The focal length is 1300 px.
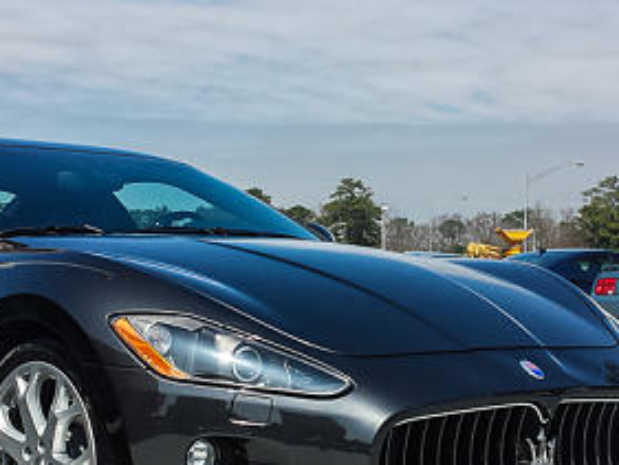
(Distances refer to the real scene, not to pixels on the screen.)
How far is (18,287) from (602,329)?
187 centimetres

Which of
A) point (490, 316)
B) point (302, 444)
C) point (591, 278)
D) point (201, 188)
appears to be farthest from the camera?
point (591, 278)

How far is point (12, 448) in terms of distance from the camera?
3.77 meters

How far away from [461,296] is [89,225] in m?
1.36

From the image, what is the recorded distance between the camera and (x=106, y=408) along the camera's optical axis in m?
3.43

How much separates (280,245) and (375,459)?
1.32 m

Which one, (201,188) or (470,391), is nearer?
(470,391)

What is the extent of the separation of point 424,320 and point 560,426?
19.2 inches

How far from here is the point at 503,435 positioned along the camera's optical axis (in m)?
3.53

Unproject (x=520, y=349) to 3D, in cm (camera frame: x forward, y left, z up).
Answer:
(376, -61, -34)

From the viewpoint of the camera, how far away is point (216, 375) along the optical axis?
3.33 metres

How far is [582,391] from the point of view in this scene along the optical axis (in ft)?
12.1

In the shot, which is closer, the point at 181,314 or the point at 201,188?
the point at 181,314

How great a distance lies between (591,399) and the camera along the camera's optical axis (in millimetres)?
3741

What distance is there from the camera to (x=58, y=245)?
13.3ft

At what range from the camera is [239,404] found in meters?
3.27

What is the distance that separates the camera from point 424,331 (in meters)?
3.66

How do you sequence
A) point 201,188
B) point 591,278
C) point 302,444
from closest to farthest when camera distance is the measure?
1. point 302,444
2. point 201,188
3. point 591,278

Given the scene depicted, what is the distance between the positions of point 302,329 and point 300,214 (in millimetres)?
68481

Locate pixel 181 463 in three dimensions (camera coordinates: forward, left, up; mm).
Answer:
(3282, 323, -585)

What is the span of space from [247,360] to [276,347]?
8cm

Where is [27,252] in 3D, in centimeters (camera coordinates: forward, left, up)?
(398, 86, -6)
